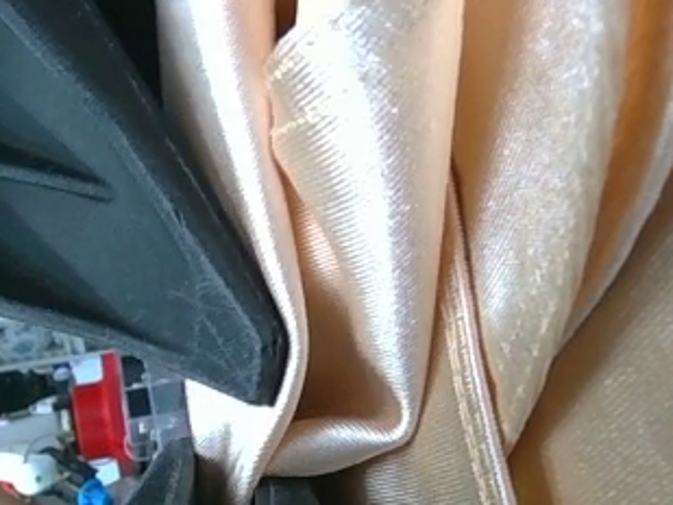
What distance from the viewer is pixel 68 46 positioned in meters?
0.12

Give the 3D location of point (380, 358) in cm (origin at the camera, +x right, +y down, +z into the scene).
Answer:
(0.6, 1.4, 11.2)

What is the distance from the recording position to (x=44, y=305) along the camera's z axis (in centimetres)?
13.3

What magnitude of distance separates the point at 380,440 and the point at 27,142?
2.80 inches

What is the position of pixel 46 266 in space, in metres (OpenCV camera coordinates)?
(-0.048, 0.002, 0.138)

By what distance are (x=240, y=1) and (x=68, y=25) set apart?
29 millimetres

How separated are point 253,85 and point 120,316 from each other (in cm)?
4.4

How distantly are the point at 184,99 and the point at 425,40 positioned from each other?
37mm

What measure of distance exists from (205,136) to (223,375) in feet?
0.11

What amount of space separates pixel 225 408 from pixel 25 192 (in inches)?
1.92

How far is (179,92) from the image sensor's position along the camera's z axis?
0.381ft

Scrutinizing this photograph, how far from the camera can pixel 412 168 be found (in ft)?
0.33

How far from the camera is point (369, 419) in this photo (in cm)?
11.5

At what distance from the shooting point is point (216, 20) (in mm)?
105

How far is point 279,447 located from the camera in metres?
0.12

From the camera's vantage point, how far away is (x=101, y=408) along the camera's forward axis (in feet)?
3.62

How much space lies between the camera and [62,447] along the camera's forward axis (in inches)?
44.80

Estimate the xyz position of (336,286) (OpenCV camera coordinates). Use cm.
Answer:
(0.0, 0.5, 11.2)
